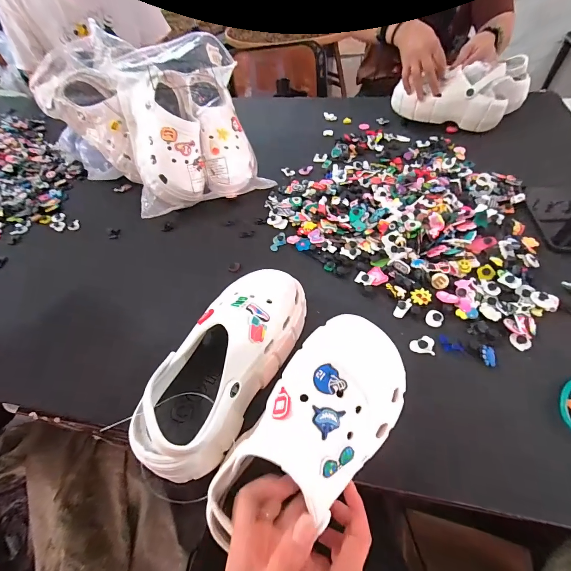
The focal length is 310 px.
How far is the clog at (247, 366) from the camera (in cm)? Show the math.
Edge pixels: (280, 270), (153, 472)
Real span ≈ 26.7 cm
Span in the image = √((280 − 153)² + (472 − 270)²) = 239 px
Depth = focal length × real span / span in the image = 310 × 26.7 / 239 = 34.6 cm
